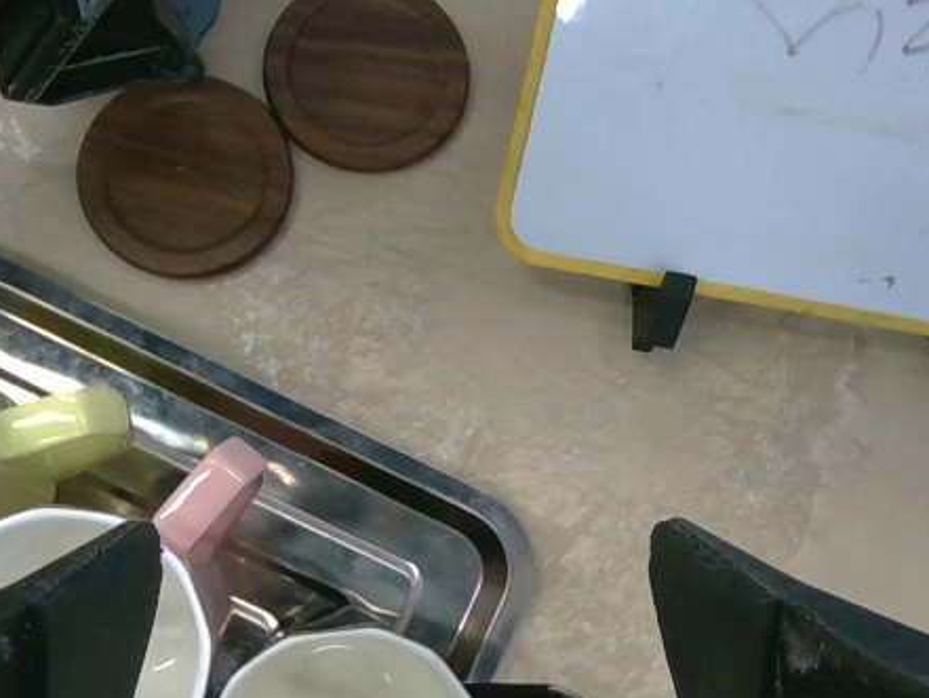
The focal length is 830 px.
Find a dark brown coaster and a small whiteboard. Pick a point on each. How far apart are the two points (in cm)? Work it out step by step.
Dark brown coaster: pixel (365, 57), depth ≈ 36.3 cm
Small whiteboard: pixel (814, 121), depth ≈ 31.3 cm
Difference across the image ≈ 18.0 cm
Depth difference = 36.3 − 31.3 = 5.0 cm
Distance = √(difference across the image² + depth difference²) = √(18.0² + 5.0²) = 18.7 cm
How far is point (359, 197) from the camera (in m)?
0.36
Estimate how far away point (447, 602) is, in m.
0.35
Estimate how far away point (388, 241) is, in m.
0.36
